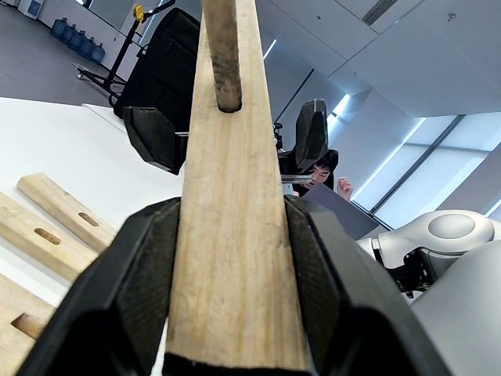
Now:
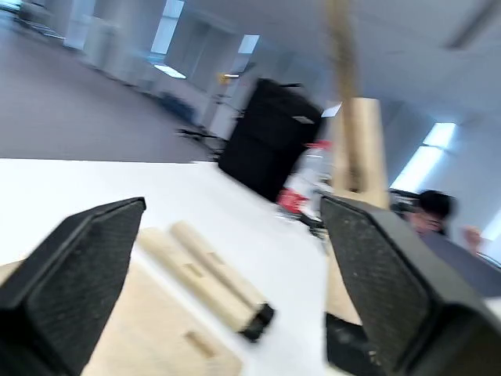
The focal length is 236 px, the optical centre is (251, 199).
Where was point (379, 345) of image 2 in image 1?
on the gripper
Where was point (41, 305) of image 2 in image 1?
on the gripper
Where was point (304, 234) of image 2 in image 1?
hidden
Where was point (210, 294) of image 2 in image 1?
[72, 264]
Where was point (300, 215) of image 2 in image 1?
hidden
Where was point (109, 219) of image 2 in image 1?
on the gripper
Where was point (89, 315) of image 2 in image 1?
on the gripper
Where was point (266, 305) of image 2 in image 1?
hidden
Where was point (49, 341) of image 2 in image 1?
on the gripper
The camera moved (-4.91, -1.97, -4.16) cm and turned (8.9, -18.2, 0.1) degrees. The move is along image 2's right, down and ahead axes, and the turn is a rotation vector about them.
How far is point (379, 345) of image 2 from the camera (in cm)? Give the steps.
Match in image 1: it moves with the camera, so can't triangulate
Depth ≈ 6.4 cm
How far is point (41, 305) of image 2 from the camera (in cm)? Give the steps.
Match in image 1: it moves with the camera, so can't triangulate
Depth ≈ 4.9 cm
